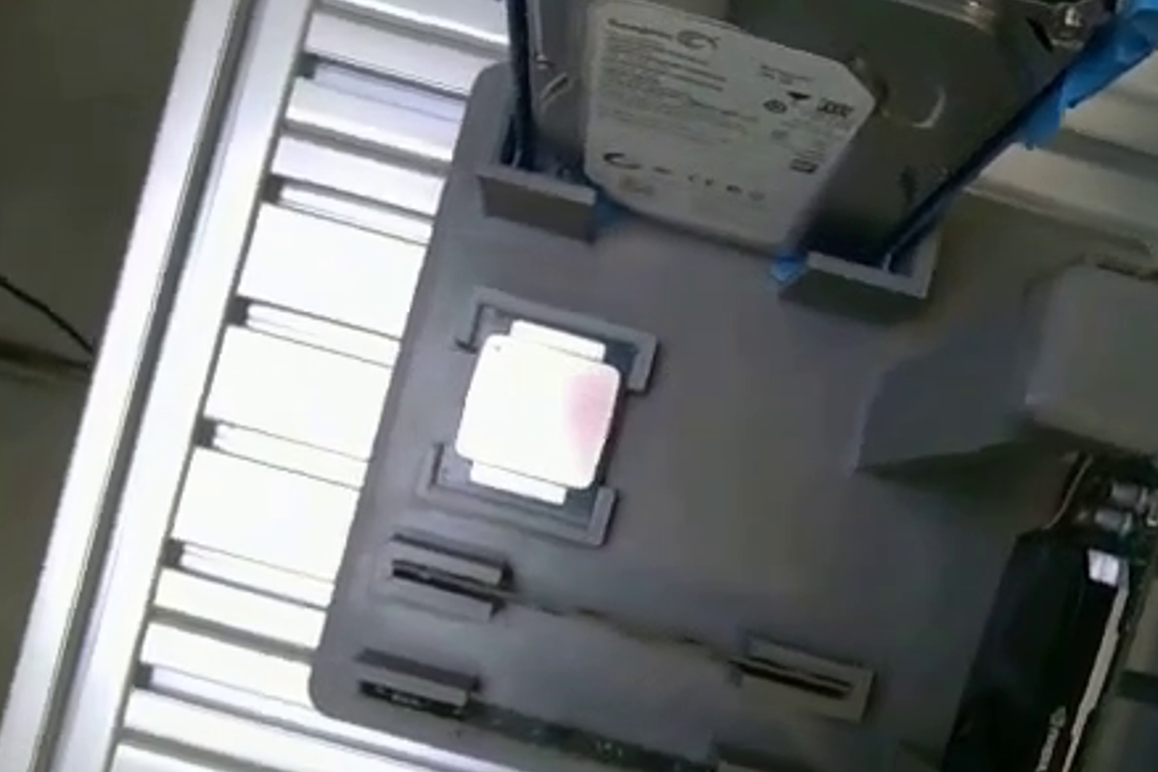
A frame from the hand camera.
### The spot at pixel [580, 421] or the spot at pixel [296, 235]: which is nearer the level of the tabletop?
The one that's lower is the spot at pixel [296, 235].

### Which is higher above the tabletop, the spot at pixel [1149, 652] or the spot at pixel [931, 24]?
Of the spot at pixel [1149, 652] and the spot at pixel [931, 24], the spot at pixel [931, 24] is higher.

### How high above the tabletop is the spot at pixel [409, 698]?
Relative to the tabletop, the height of the spot at pixel [409, 698] is 1.2 inches.

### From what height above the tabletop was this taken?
The camera is 12.9 inches above the tabletop.

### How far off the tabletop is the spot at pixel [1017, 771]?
Measured up from the tabletop, the spot at pixel [1017, 771] is at 3.0 inches.

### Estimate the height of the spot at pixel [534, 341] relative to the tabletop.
The spot at pixel [534, 341] is 0.8 inches above the tabletop.

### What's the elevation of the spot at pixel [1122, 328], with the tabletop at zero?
Relative to the tabletop, the height of the spot at pixel [1122, 328] is 5.8 inches.

